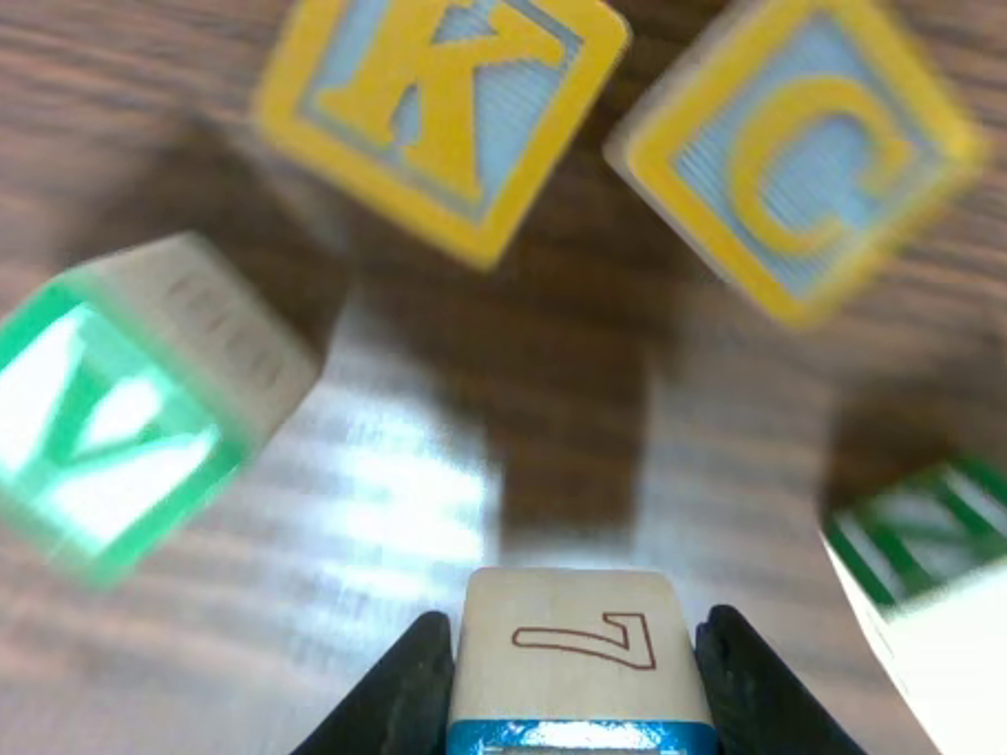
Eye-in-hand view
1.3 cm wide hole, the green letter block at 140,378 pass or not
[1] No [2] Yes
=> [1] No
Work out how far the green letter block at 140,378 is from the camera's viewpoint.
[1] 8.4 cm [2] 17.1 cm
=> [1] 8.4 cm
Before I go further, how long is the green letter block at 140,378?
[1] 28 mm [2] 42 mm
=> [2] 42 mm
